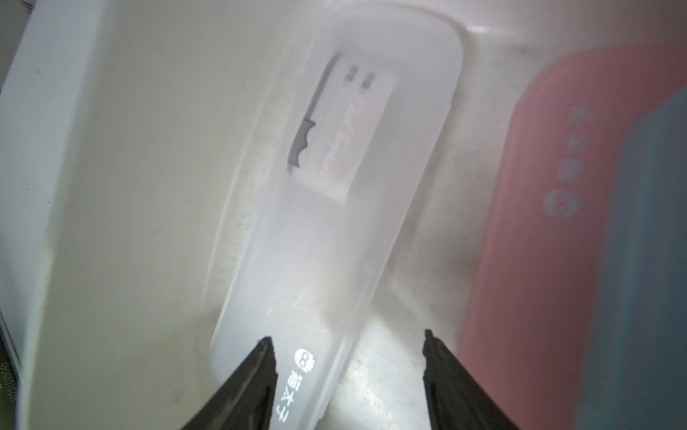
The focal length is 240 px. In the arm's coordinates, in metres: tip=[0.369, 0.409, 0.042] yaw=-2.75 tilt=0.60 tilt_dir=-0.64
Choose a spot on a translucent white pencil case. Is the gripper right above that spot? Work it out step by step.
Translucent white pencil case: pixel (334, 223)
Spot straight below the gripper: (371, 327)
Error right in the image ≈ -0.019 m
Error up in the image ≈ 0.048 m
Image right, in the arm's axes = (cos(yaw), sin(yaw)) = (cos(-2.75), sin(-2.75)) = (-0.924, -0.382)
Image up, in the arm's axes = (-sin(yaw), cos(yaw)) = (0.382, -0.924)
Move = error right × image right + error up × image up = -0.019 × (-0.924, -0.382) + 0.048 × (0.382, -0.924) = (0.036, -0.037) m
Target = tip + move = (0.369, 0.409) + (0.036, -0.037) = (0.405, 0.372) m
Distance to move = √(0.036² + (-0.037)²) = 0.052 m
Lined up (within 0.02 m)? 0.052 ≥ 0.02, so no
